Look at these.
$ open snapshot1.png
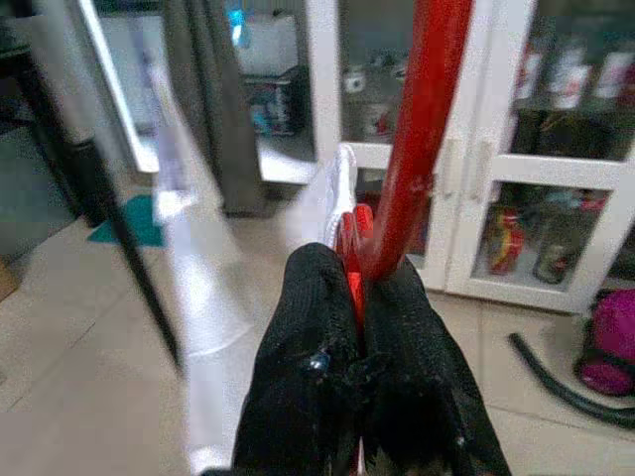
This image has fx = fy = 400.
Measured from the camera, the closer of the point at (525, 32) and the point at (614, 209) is the point at (525, 32).
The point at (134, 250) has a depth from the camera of 0.50 meters.
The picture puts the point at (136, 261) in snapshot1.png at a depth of 0.50 meters.
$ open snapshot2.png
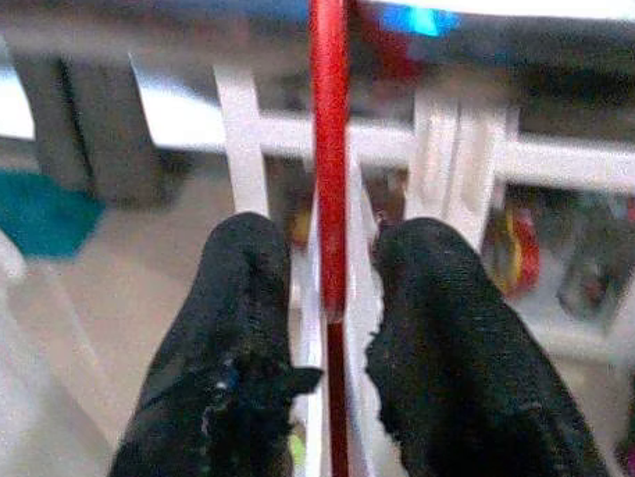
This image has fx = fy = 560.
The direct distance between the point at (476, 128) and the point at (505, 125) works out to 0.04 meters.
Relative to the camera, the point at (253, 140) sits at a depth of 0.84 meters.
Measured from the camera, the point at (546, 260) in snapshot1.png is 1.02 meters away.
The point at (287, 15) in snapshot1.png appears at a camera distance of 1.22 meters.
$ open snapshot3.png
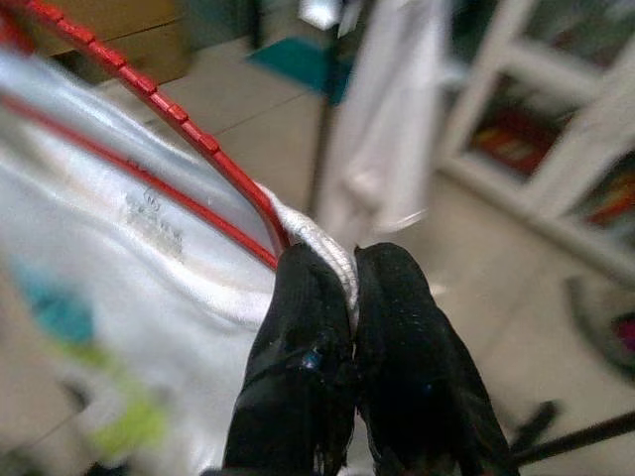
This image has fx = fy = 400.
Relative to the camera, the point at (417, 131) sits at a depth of 0.45 meters.
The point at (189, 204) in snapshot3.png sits 0.12 meters from the camera.
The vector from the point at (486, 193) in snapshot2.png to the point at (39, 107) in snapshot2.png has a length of 0.89 meters.
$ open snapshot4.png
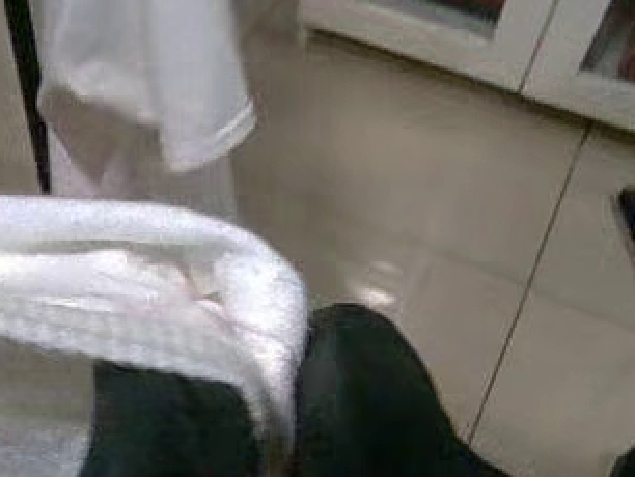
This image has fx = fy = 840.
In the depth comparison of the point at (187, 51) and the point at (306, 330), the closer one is the point at (306, 330).
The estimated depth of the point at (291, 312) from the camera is 0.08 meters.
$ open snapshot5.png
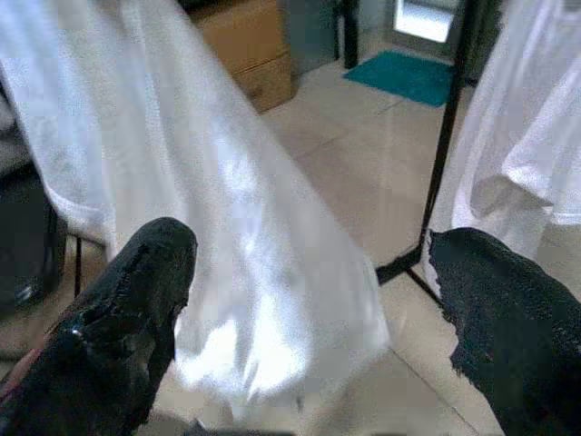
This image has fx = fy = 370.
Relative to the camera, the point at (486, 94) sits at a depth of 0.60 meters.
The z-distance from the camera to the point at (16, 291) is 0.69 meters.
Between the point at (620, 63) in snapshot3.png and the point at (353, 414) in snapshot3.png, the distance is 1.12 meters.
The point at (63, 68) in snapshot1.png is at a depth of 0.38 meters.
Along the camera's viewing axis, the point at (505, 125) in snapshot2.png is 0.75 meters out.
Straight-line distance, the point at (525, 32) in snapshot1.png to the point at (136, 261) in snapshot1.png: 0.75 meters.
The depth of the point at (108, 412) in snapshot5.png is 0.06 meters.
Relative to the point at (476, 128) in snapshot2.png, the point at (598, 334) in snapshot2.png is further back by 0.23 meters.
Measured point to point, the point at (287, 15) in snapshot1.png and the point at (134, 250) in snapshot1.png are 1.01 meters apart.
